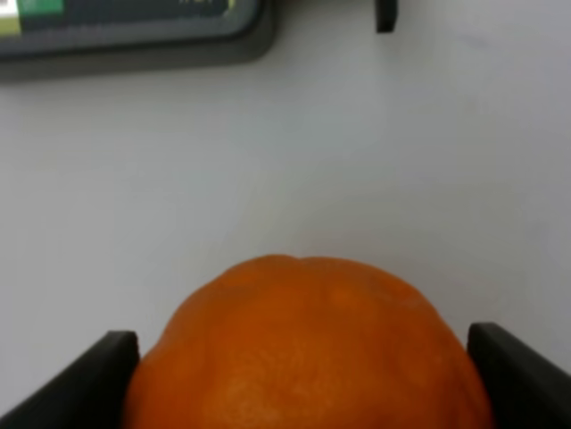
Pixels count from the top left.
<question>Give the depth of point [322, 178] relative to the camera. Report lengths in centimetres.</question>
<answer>17.1 centimetres</answer>
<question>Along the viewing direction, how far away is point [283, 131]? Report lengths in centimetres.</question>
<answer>17.0 centimetres</answer>
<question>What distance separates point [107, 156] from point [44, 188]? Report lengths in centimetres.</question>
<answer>2.4 centimetres</answer>
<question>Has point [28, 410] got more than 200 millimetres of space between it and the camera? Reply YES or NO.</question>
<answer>NO</answer>
